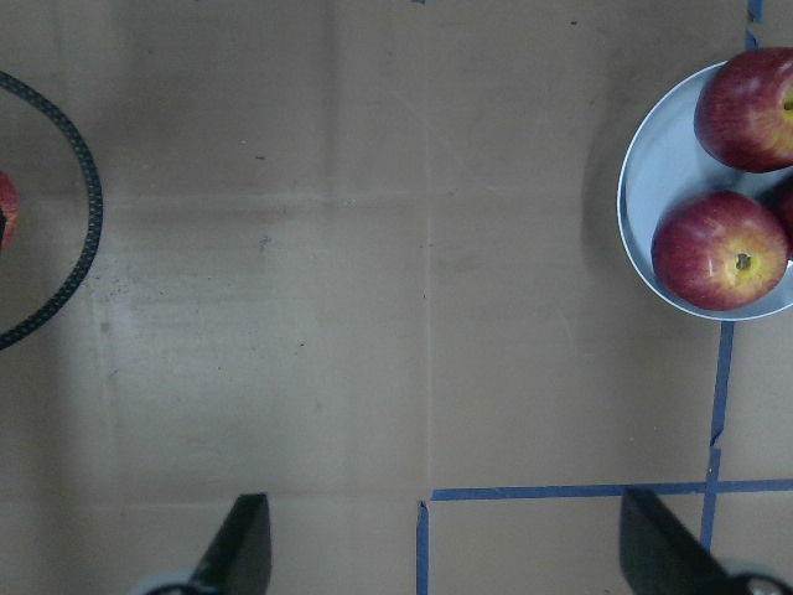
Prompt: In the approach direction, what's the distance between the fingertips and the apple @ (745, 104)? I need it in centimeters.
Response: 20.9 centimeters

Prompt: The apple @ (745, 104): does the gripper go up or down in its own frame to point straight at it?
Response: up

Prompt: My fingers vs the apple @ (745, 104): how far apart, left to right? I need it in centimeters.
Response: right 19.7 centimeters

